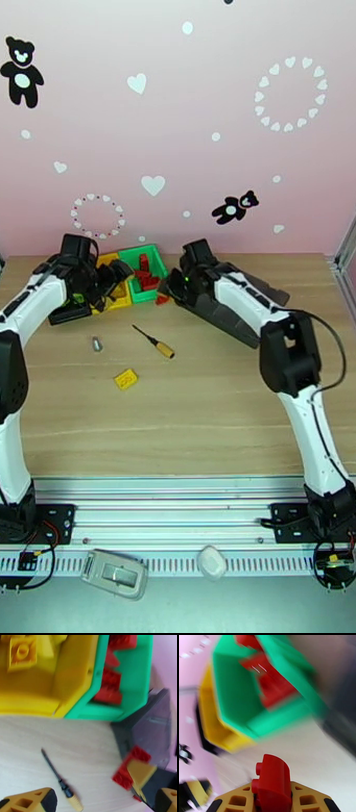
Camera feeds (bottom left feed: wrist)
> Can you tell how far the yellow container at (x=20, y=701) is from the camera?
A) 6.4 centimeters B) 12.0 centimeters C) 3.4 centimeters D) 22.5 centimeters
B)
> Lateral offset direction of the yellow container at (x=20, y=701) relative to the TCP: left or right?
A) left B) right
A)
